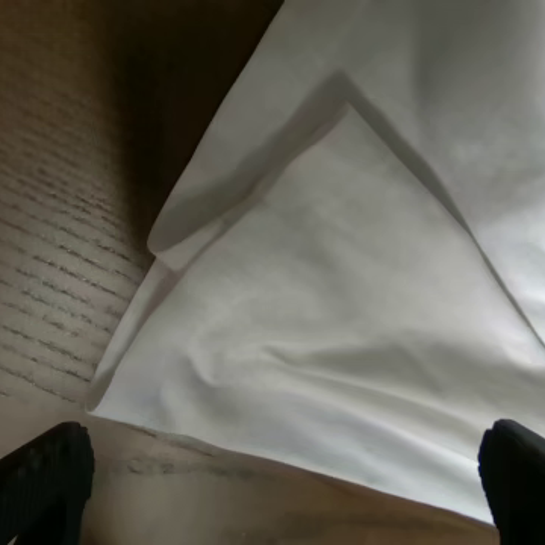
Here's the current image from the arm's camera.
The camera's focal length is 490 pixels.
lateral move to align with the white fabric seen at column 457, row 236 = right 6.0 cm
fingertip approach distance the white fabric = 9.0 cm
